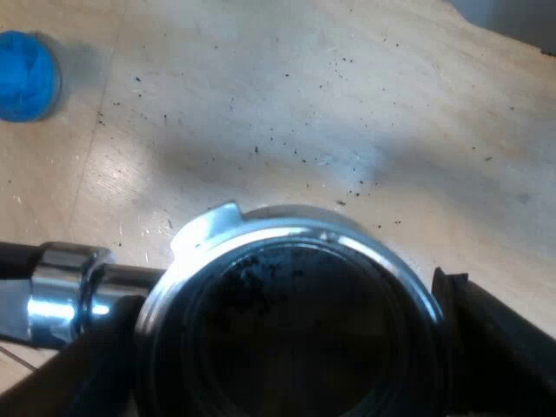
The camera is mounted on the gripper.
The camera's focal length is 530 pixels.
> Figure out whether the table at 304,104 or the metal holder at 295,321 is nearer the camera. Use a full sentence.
Looking at the metal holder at 295,321 and the table at 304,104, the camera sits closer to the metal holder.
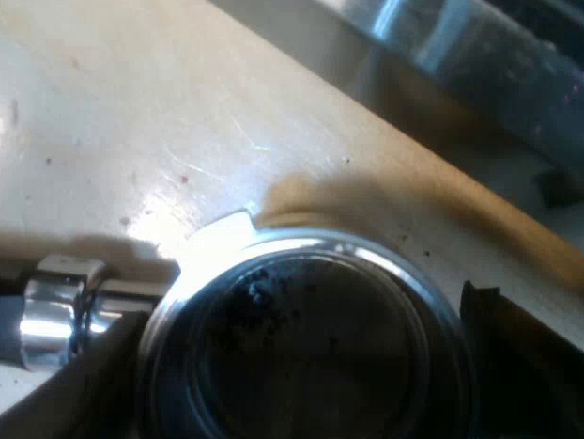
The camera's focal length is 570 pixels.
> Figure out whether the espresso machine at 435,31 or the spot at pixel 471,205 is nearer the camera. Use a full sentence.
Looking at the spot at pixel 471,205 and the espresso machine at 435,31, the camera sits closer to the espresso machine at 435,31.
